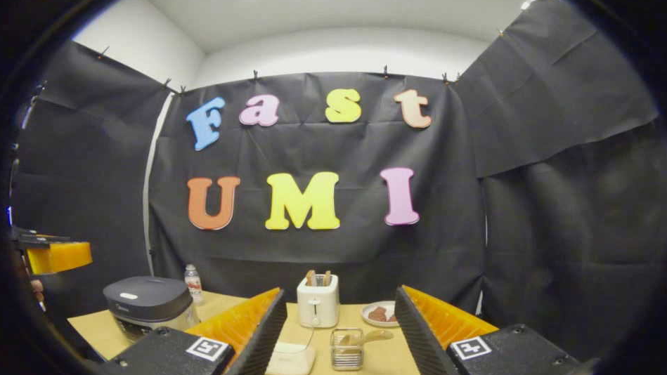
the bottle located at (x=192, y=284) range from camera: 26.4in
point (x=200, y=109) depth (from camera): 44.5in
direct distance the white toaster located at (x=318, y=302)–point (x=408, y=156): 34.4in
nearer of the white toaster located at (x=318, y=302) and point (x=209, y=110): the white toaster located at (x=318, y=302)
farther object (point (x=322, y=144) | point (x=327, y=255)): point (x=322, y=144)
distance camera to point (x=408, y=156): 43.4in
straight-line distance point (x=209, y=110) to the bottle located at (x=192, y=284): 42.1in
